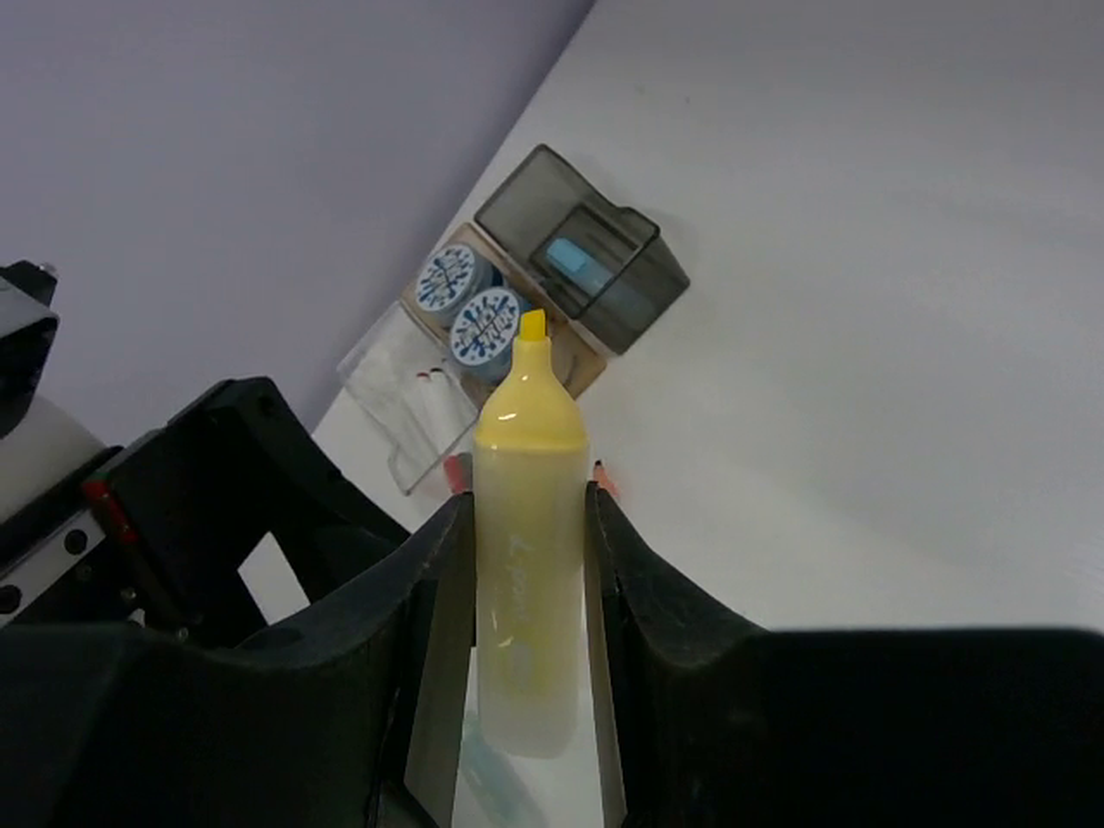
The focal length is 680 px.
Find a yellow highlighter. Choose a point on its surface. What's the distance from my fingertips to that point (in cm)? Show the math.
Where the fingertips would meet: at (531, 507), depth ≈ 14.9 cm
Yellow highlighter: at (530, 432), depth ≈ 13.9 cm
Forward = object depth - fingertip depth = 13.9 - 14.9 = -1.0 cm
Right of the fingertips ≈ 0.0 cm
Down from the fingertips ≈ -1.7 cm
Distance = sqrt(forward^2 + right^2 + down^2) = sqrt((-1.0)^2 + 0.0^2 + (-1.7)^2) = 2.0 cm
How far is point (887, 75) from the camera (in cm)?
45.6
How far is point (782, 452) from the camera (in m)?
0.39
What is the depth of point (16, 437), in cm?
16.6
